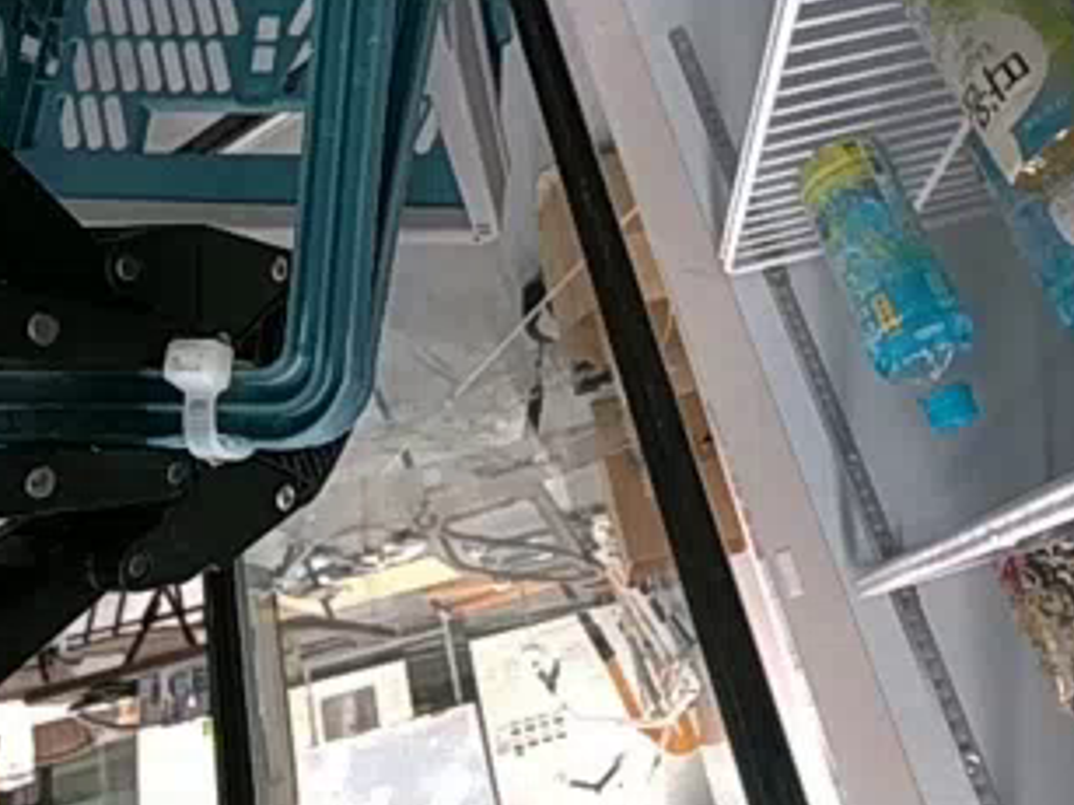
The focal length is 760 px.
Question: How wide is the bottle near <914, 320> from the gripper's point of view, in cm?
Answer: About 6.0 cm.

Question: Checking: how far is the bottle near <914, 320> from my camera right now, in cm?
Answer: I'd say 45.7 cm.

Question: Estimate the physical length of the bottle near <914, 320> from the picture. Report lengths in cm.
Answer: Somewhere around 20.1 cm.

